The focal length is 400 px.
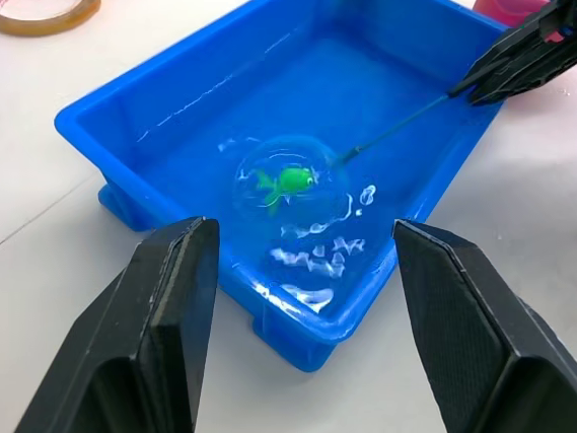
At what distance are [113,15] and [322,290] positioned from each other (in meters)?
0.318

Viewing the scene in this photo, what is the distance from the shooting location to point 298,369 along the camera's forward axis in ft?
0.656

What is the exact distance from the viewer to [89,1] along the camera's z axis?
351mm

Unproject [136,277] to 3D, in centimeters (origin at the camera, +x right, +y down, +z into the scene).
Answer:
(-2.5, 1.0, 6.6)

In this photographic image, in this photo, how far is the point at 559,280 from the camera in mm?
250

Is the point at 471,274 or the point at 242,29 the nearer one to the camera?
the point at 471,274

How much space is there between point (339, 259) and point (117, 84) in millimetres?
156

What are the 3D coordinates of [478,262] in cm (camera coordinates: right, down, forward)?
(3.4, 0.8, 7.0)

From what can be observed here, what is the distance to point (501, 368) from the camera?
56 mm

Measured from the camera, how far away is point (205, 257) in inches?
3.14

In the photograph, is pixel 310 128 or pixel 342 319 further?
pixel 310 128

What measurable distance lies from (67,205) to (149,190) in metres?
0.095

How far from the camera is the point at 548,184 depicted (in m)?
0.283

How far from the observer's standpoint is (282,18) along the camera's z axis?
293mm

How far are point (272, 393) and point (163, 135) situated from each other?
168mm

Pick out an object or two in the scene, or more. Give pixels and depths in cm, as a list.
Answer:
- blue tub (276, 76): 30.8 cm

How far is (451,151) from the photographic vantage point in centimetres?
21.8
